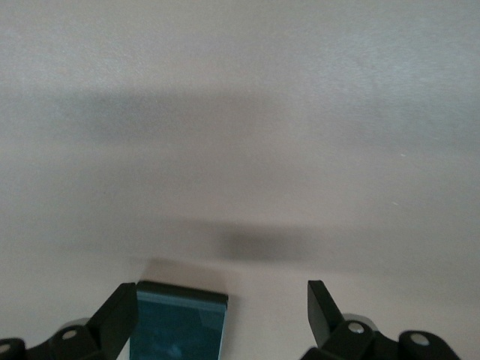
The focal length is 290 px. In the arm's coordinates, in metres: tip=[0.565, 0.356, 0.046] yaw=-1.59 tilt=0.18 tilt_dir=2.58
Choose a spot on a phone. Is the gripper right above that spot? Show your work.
Phone: at (180, 322)
Where the gripper would land: (232, 245)
Offset right in the picture: about -0.038 m
Offset up in the picture: about -0.057 m
Picture right, in the arm's axes = (cos(yaw), sin(yaw)) = (cos(-1.59), sin(-1.59)) = (-0.019, -1.000)
Picture up, in the arm's axes = (-sin(yaw), cos(yaw)) = (1.000, -0.019)
Move = offset right * picture right + offset up * picture up = -0.038 * (-0.019, -1.000) + (-0.057) * (1.000, -0.019) = (-0.056, 0.039) m
Target = tip + move = (0.565, 0.356) + (-0.056, 0.039) = (0.509, 0.395) m
Length of the move = sqrt((-0.056)^2 + 0.039^2) = 0.068 m
Lined up (within 0.02 m)? 0.068 >= 0.02, so no
